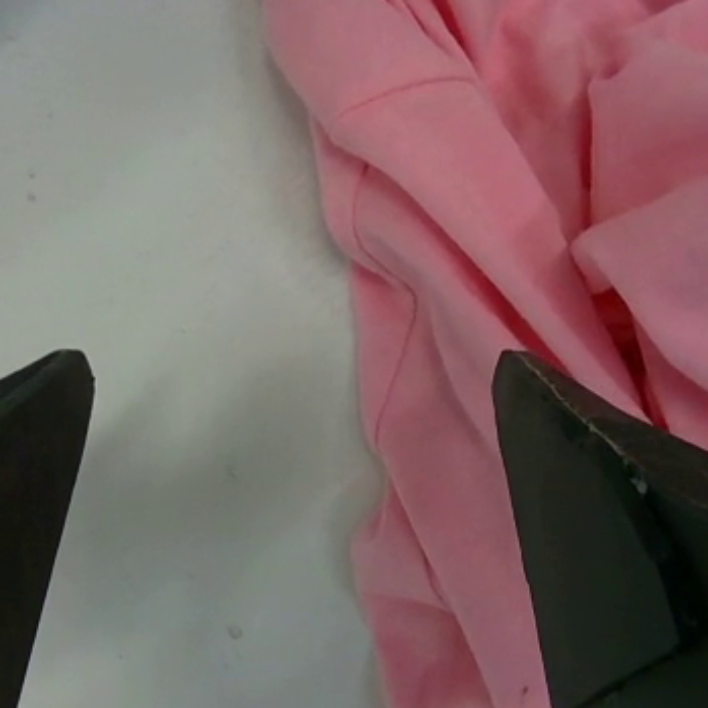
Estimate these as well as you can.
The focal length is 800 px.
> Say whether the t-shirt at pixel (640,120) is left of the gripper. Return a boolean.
false
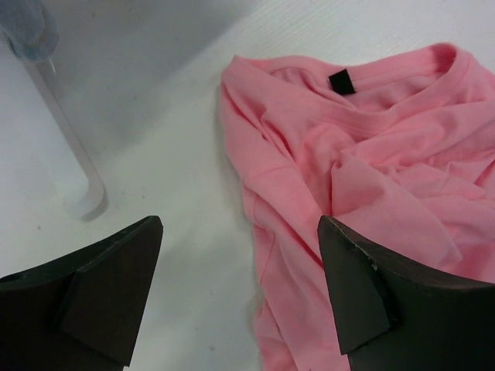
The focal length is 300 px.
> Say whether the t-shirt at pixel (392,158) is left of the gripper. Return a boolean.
false
